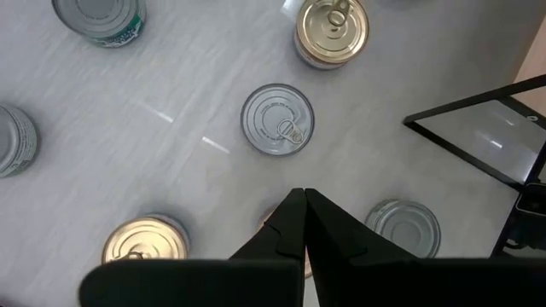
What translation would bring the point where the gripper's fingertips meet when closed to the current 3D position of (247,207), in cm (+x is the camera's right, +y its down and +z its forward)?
(-4.5, 4.6, 23.9)

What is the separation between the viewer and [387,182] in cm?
37.2

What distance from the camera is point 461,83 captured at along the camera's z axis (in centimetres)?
38.6

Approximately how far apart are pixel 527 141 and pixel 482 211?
0.13m

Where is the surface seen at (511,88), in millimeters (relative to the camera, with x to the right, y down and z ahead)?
(192, -55, 223)

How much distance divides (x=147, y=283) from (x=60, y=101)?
380mm

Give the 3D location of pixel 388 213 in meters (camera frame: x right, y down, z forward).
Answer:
(0.140, 0.071, 0.340)

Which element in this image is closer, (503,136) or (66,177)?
(66,177)

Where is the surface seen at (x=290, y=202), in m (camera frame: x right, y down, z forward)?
(0.005, 0.015, 0.091)

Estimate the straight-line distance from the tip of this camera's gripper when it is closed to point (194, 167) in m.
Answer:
0.26

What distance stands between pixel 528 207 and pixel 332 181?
287mm

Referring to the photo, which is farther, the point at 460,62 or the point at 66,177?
the point at 460,62

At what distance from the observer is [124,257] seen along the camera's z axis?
0.940 feet

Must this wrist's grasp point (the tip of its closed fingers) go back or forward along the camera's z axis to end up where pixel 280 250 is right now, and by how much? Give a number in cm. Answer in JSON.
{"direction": "back", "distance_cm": 4.9}

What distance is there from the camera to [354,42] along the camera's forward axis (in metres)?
0.32

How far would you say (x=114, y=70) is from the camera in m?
0.33

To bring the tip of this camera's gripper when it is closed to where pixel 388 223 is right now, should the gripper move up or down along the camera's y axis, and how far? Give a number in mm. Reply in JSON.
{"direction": "down", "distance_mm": 63}

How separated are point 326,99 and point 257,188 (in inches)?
5.78

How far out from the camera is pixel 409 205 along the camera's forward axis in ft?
1.13

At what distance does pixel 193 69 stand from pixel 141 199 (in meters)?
0.17

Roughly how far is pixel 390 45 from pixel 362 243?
379mm

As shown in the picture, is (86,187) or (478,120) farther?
(478,120)

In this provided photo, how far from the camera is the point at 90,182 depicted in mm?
325

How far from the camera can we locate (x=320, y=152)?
0.36 meters

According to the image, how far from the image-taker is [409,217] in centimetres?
34.0
